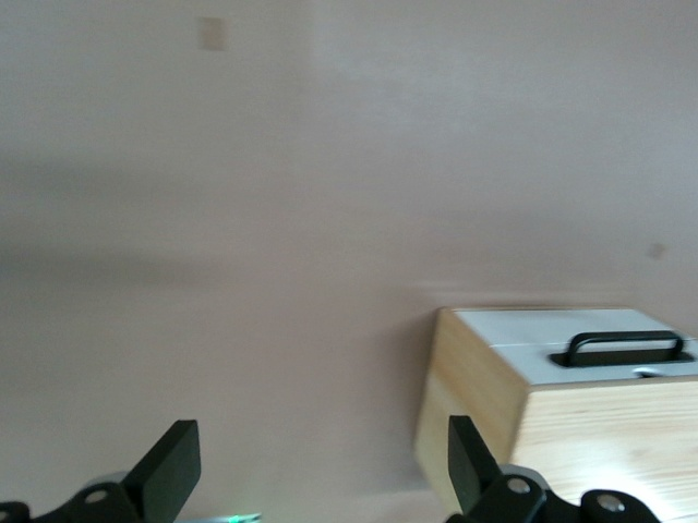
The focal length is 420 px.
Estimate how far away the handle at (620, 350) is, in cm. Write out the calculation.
Physical size ≈ 3.8 cm
Endpoints: (620, 332), (621, 364)
Size in pixels = √((621 − 620)² + (364 − 332)²) = 32 px
Depth = focal length × physical size ÷ size in pixels = 420 × 3.8 ÷ 32 = 49.9 cm
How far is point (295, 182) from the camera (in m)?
0.49
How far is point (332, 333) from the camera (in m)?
0.57
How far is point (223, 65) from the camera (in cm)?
43.3
